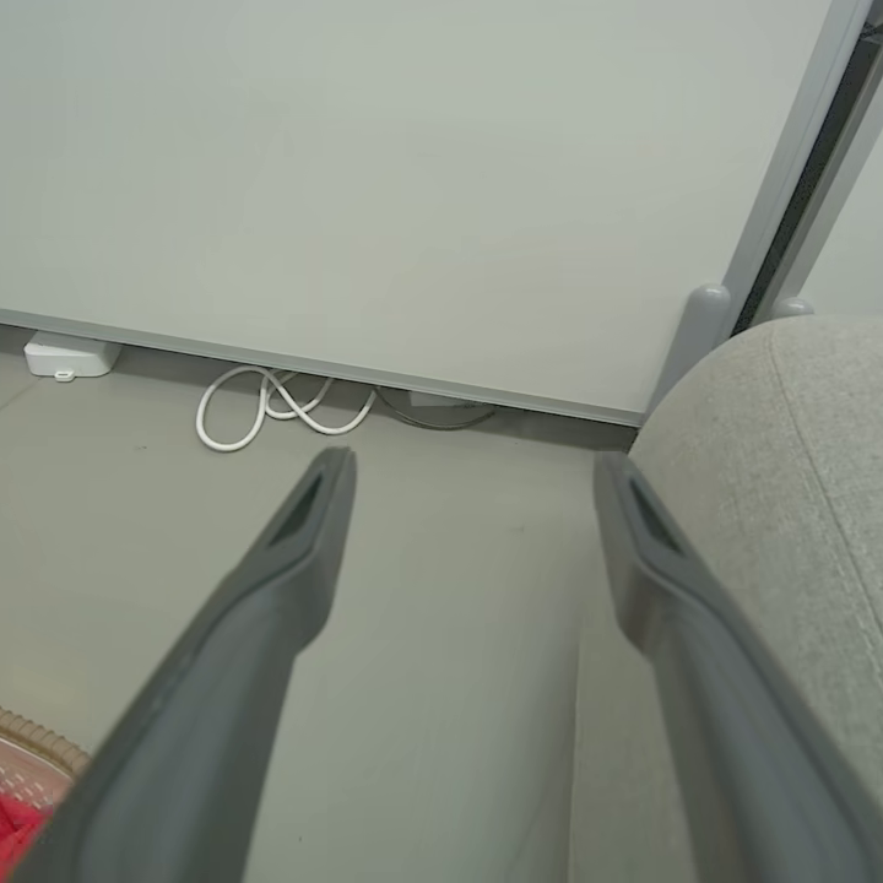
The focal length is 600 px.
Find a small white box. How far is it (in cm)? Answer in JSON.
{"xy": [69, 357], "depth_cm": 71.5}
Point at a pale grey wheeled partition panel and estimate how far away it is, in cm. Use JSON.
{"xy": [288, 173], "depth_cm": 55.1}
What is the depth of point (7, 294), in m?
0.667
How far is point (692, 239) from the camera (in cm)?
54.8
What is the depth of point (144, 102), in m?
0.523
